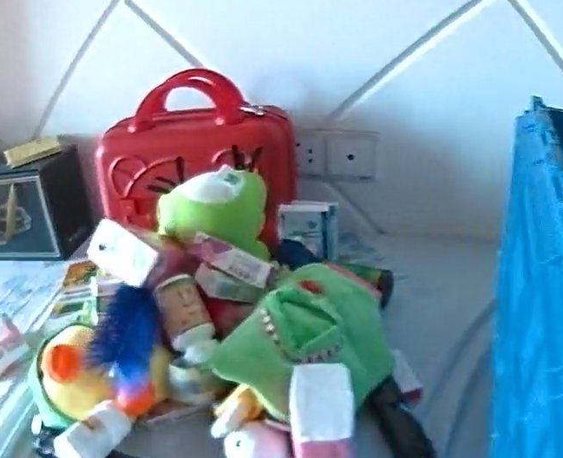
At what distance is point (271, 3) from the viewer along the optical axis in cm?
79.3

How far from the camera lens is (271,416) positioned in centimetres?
46.9

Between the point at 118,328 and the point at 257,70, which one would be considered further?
the point at 257,70

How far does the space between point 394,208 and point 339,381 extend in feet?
1.632

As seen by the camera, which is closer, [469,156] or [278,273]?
[278,273]

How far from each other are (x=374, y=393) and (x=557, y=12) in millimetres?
572

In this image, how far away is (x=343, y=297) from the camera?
53.5 cm

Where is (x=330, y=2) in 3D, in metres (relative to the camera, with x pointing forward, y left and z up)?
(0.767, -0.054, 0.348)

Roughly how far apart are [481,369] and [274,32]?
0.589m

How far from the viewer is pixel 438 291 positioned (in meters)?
0.735

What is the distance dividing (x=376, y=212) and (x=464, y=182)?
157 millimetres

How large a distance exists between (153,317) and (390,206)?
505 mm

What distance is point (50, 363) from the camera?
0.491 metres

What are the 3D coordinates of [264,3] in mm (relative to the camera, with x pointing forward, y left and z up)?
(796, 45, 357)

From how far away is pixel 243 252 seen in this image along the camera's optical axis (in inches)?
21.61

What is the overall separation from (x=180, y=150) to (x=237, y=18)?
29.2 centimetres

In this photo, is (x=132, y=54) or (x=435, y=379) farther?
(x=132, y=54)

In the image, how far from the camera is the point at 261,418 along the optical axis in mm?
478

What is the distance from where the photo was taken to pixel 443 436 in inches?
20.08

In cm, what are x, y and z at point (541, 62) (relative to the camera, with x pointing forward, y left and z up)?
(68.4, -35.3, 25.7)

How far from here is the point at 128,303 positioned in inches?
19.27
